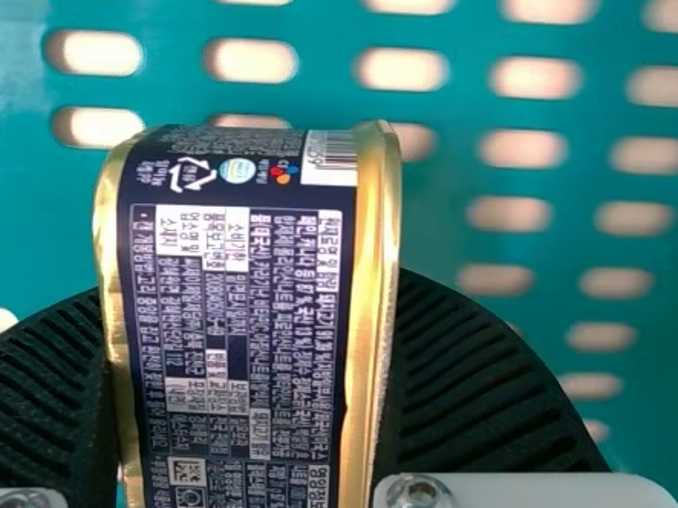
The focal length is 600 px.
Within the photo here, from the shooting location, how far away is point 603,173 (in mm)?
173

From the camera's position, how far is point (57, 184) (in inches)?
6.13

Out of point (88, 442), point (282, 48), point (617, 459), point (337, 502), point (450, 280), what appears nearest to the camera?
point (88, 442)

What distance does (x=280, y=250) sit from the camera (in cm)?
9.3

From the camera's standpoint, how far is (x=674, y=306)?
0.625 ft

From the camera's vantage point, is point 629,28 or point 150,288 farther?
point 629,28

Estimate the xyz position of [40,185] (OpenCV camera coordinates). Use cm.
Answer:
(-8.0, -1.8, 15.5)

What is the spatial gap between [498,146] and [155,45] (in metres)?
0.094

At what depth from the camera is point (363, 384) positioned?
10.0cm

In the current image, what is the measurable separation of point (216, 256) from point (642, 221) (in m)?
0.138

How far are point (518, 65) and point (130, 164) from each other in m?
0.109

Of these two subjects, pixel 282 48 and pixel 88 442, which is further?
pixel 282 48

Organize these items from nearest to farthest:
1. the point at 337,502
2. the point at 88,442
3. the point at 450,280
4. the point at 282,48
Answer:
the point at 88,442 → the point at 337,502 → the point at 282,48 → the point at 450,280

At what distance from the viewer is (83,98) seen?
0.149 meters

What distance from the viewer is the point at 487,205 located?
0.172m

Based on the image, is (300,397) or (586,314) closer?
(300,397)

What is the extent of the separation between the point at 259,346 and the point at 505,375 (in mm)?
40

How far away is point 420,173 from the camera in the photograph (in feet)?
0.545

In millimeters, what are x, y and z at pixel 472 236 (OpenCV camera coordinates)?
(38, -5, 175)

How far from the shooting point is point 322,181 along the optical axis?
0.302 feet

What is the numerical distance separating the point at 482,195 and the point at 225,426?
10.2 cm

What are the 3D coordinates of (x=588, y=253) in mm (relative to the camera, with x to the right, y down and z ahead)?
(74, 0, 181)
